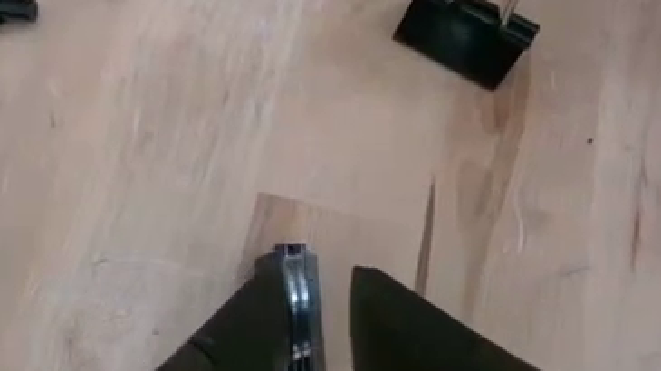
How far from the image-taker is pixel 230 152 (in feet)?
0.50

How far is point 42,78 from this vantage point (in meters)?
0.15

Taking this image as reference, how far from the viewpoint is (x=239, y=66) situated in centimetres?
16.0

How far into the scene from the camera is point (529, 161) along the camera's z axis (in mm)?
164

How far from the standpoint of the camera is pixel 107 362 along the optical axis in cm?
13.2

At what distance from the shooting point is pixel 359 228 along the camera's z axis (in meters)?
0.15

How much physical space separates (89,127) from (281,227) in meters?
0.06

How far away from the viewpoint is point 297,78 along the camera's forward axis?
162 millimetres

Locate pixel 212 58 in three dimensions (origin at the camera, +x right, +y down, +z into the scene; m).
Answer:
(-0.033, -0.035, 0.159)

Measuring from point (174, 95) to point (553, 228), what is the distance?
106 mm

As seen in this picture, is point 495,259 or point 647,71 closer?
point 495,259

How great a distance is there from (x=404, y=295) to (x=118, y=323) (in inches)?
3.02

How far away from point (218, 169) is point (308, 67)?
0.126ft

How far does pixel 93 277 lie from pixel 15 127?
1.79 inches

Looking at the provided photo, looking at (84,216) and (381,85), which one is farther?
(381,85)

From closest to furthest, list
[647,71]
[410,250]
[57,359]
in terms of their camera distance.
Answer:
[57,359] → [410,250] → [647,71]

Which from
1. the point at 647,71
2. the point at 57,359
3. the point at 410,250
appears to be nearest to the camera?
the point at 57,359

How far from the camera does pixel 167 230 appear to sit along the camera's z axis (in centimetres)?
14.4

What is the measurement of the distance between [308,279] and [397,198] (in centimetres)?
3.4

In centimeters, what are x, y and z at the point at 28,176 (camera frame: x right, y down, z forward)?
(-7.7, -0.2, 14.2)

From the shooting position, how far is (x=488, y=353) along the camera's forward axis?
0.07m

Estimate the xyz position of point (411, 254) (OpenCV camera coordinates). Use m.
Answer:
(0.020, 0.017, 0.151)
